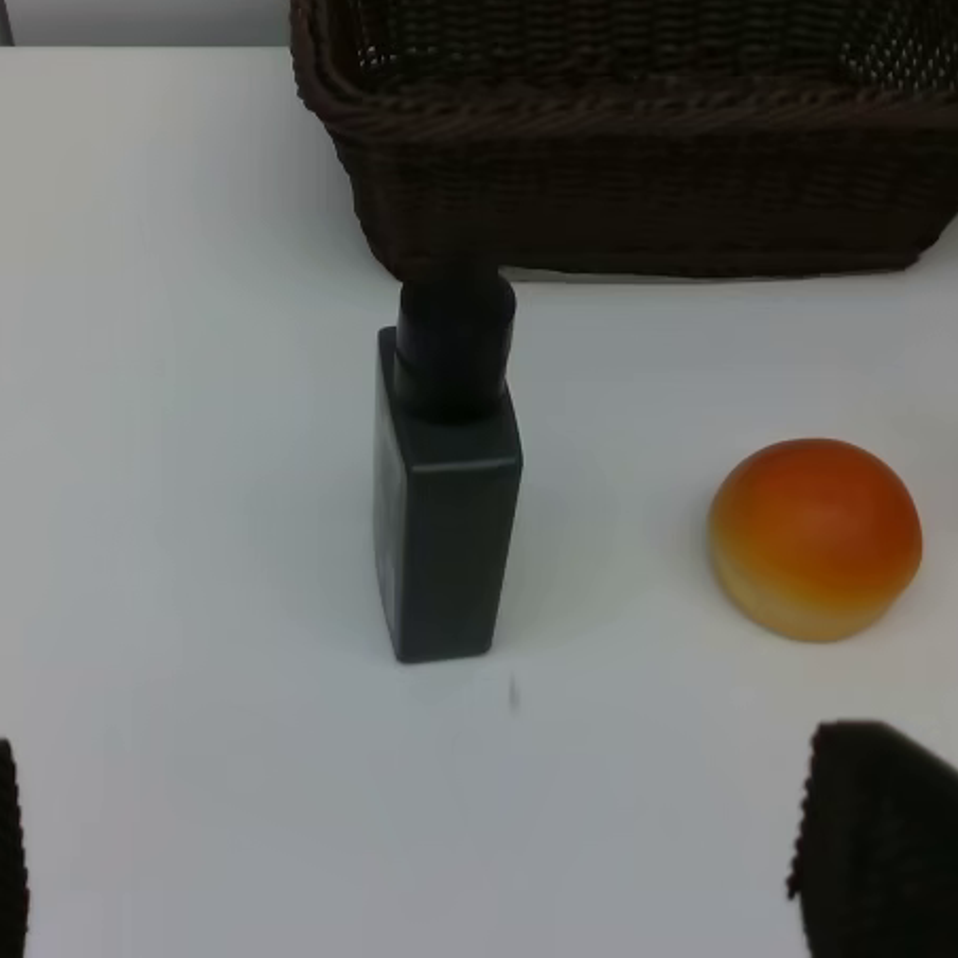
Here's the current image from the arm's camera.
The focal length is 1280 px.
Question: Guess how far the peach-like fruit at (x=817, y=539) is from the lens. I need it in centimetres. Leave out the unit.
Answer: 41.2

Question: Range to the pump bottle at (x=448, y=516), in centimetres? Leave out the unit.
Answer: 35.9

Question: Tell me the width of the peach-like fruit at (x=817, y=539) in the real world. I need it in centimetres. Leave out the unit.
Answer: 6.6

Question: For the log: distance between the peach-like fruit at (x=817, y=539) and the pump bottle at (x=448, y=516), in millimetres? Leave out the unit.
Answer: 132

